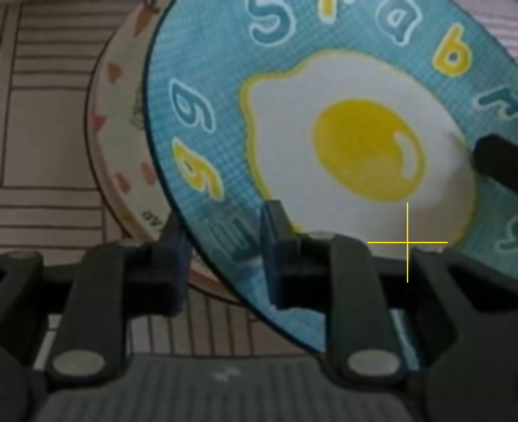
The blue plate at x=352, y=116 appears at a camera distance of 209 millimetres.
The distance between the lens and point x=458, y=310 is 79 millimetres.
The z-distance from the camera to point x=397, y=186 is 205 millimetres.
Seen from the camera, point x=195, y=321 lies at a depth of 258 millimetres.
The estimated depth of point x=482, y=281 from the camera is 90 millimetres.
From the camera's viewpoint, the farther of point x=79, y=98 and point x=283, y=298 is point x=79, y=98.
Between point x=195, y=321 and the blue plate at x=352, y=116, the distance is 130 millimetres.
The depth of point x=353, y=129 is 208 millimetres.
